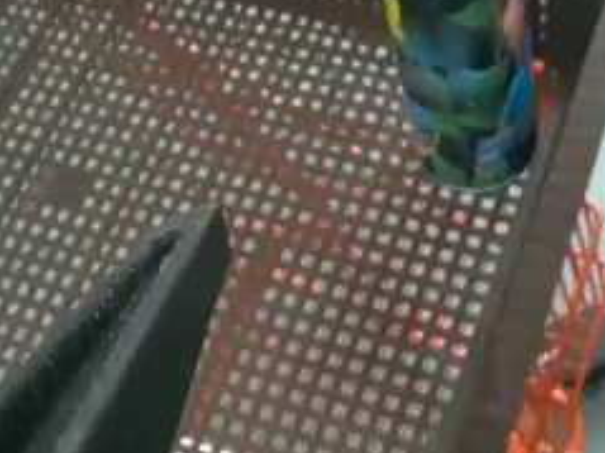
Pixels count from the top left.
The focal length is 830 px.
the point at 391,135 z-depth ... 17.3 inches
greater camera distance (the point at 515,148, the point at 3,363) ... the point at 3,363
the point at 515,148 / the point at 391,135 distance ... 3.2 inches
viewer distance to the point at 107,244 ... 18.1 inches
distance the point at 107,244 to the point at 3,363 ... 3.0 inches
